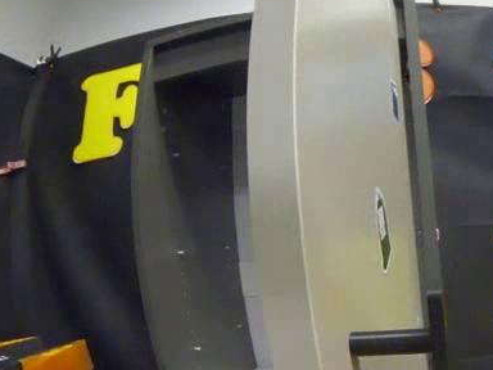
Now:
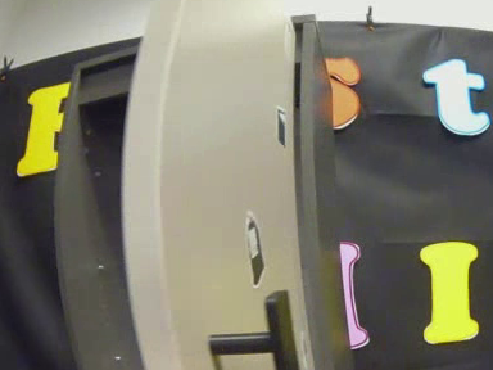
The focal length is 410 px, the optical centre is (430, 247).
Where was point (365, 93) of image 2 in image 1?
[438, 74]
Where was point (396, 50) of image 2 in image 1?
[466, 32]
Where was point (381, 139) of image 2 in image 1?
[456, 120]
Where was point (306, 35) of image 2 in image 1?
[406, 10]
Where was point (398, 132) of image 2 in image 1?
[473, 114]
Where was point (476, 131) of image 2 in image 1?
out of view
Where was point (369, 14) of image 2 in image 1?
out of view
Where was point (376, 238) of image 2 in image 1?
[455, 220]
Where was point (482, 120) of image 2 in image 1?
out of view
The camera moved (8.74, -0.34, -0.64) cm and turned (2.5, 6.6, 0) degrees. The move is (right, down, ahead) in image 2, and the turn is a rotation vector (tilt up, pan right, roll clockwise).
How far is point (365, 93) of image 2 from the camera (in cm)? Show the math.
Match in image 1: (438, 74)
Lens distortion: too large to triangulate
Estimated depth ≈ 109.3 cm
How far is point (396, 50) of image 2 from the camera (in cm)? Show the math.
Match in image 1: (466, 32)
Lens distortion: too large to triangulate
Estimated depth ≈ 112.9 cm
